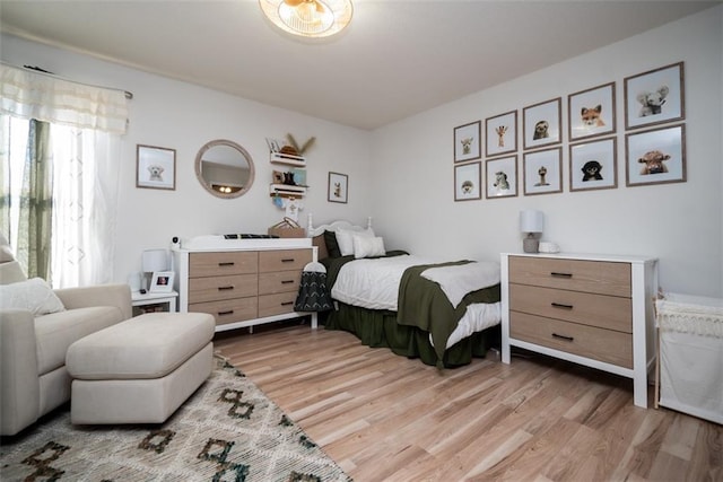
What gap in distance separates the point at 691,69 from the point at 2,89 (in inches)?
183

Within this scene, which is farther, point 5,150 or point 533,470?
point 5,150

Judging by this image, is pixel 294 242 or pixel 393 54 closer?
pixel 393 54

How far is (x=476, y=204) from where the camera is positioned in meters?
3.25

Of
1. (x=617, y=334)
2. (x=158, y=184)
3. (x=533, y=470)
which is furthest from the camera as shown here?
(x=158, y=184)

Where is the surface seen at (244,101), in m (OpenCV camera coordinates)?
(-1.27, -1.52, 3.39)

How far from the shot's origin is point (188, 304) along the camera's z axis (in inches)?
100

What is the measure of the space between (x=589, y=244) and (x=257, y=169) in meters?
3.24

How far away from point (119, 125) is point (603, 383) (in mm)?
4166

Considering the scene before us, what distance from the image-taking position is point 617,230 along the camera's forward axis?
233 cm

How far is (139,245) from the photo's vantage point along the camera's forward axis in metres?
2.79

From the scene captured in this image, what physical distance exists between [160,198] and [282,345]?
178 centimetres

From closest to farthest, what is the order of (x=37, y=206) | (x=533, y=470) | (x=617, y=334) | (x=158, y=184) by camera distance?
(x=533, y=470)
(x=617, y=334)
(x=37, y=206)
(x=158, y=184)

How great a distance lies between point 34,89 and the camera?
2.29 meters

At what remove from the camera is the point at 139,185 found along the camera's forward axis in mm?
2791

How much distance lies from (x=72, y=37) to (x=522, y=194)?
12.7ft

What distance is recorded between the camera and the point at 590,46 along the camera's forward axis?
2.41 metres

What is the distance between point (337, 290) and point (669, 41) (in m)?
3.17

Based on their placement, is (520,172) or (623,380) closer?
(623,380)

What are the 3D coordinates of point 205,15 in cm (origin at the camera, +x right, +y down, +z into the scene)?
(-104, -150, 207)

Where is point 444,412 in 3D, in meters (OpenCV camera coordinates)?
(0.46, 0.96, 1.74)

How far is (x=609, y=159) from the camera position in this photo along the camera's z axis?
237cm

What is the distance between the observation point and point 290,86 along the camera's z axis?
10.1 ft
